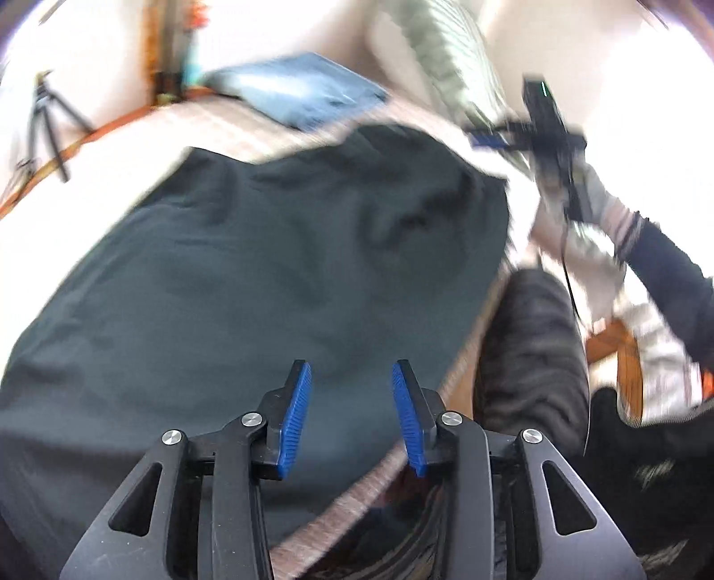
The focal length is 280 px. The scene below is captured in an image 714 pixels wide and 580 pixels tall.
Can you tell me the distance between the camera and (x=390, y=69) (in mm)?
533

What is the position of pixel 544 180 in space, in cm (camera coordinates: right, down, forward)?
(25.2, -15.2, 27.3)

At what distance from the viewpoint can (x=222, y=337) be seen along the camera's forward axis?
189mm

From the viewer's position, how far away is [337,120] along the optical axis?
1.247 ft

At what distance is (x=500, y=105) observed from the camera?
70.4cm

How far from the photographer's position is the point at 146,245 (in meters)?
0.20

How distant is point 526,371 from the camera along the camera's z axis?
222 millimetres

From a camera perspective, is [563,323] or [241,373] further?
[563,323]

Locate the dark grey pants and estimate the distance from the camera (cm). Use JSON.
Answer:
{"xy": [268, 277], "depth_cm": 22.4}

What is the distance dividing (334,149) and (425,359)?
27.2cm

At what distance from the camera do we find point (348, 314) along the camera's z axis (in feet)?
0.70

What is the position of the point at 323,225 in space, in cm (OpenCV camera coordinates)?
(-2.9, -6.7, 25.5)

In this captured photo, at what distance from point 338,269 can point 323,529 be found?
0.671ft

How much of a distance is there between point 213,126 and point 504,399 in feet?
1.64

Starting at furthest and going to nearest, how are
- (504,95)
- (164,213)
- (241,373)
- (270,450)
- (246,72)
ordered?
(504,95) → (246,72) → (164,213) → (241,373) → (270,450)

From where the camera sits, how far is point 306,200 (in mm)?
273

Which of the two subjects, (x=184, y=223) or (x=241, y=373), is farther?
(x=184, y=223)

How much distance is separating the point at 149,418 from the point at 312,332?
0.14 metres
